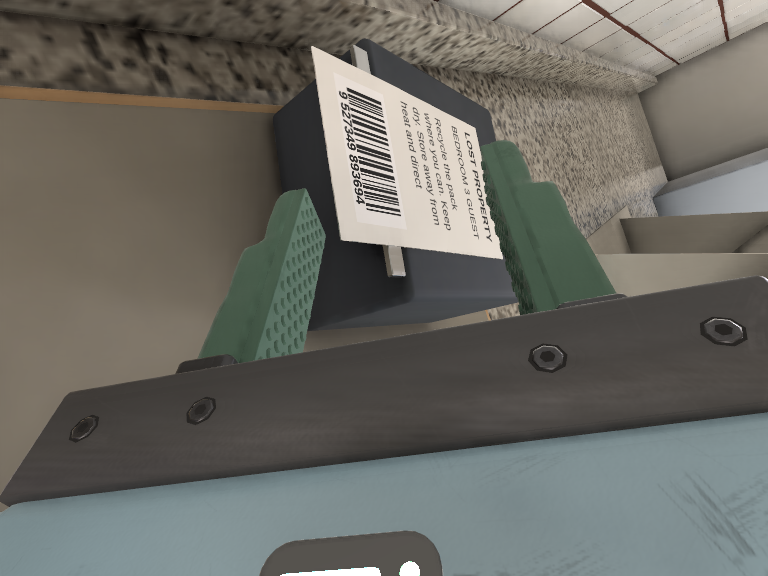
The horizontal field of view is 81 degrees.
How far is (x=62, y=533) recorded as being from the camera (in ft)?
0.188

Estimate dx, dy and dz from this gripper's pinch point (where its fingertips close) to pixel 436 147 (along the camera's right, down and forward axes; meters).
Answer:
(0.021, -0.036, 0.068)

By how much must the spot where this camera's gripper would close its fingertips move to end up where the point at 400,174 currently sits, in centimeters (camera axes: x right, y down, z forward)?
(0.3, -1.7, 4.1)

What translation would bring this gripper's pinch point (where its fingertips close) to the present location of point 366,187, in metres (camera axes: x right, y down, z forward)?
(-0.011, -0.007, 0.023)

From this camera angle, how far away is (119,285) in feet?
0.564

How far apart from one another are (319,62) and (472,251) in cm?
10.6

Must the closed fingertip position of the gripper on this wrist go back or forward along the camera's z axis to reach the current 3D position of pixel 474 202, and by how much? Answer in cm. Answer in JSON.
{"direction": "forward", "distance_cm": 8.2}

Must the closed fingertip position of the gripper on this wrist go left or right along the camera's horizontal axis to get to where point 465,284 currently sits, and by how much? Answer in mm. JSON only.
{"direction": "right", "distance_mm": 33}

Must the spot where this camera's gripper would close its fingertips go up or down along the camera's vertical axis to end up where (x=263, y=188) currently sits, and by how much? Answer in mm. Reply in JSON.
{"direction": "up", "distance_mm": 20}

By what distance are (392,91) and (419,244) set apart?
71 millimetres

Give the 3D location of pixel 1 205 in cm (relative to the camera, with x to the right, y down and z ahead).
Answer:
(-12.8, -2.8, 15.1)

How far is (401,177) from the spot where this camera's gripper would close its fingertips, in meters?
0.044

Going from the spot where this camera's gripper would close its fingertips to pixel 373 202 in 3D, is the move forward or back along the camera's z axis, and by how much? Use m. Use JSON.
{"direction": "forward", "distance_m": 0.024}

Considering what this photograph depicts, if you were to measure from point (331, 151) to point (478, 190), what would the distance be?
0.101 metres

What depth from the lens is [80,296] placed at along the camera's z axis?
16.2 centimetres

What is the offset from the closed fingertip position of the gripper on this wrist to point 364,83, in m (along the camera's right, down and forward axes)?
(-0.012, -0.053, 0.038)

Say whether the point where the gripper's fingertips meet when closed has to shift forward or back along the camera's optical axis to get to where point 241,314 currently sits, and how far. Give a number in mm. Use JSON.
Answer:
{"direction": "back", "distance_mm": 46}

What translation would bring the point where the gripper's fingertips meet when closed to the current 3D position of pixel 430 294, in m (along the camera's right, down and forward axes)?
(0.015, 0.034, 0.038)

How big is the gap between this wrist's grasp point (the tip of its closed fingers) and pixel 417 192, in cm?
4.9

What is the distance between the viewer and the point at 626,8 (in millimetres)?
541
